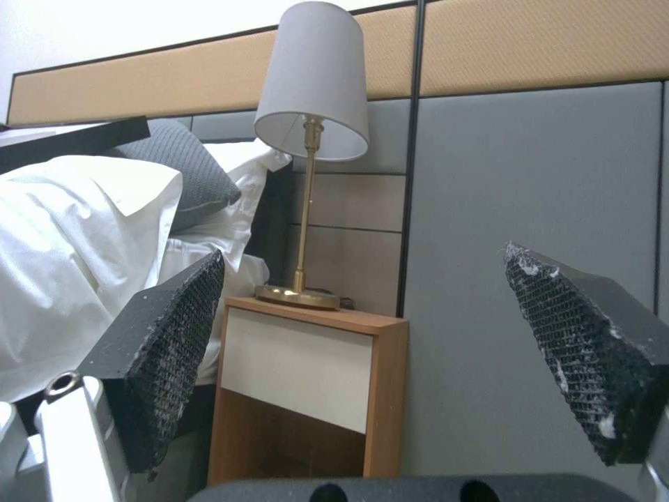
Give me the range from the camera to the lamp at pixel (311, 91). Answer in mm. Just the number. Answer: 829
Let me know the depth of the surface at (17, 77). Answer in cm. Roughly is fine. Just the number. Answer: 171
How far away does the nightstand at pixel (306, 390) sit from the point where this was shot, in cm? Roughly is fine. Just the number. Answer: 70
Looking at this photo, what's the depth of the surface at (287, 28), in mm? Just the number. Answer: 892
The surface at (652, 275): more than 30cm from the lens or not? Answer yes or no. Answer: yes
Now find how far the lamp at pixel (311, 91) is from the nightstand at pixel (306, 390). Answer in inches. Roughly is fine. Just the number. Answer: 21
